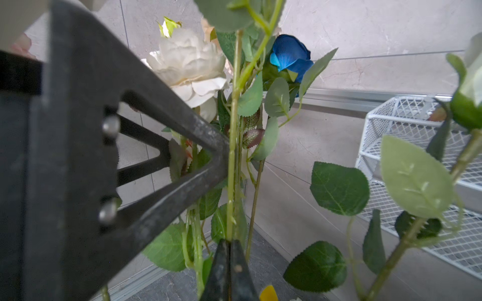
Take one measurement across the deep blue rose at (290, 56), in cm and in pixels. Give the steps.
True size ≈ 3.6 cm
Edges: (281, 70), (301, 42)
Size in pixels = √((301 - 281)² + (70 - 42)²) = 34 px
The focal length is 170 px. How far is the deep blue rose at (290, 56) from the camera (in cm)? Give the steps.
Distance = focal length × true size / size in pixels = 170 × 3.6 / 34 = 18.0 cm
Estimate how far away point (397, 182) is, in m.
0.100
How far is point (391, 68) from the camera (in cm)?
25.6
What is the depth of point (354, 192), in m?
0.126
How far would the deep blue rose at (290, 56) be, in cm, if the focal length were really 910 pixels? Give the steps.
Distance = focal length × true size / size in pixels = 910 × 3.6 / 34 = 96.4 cm
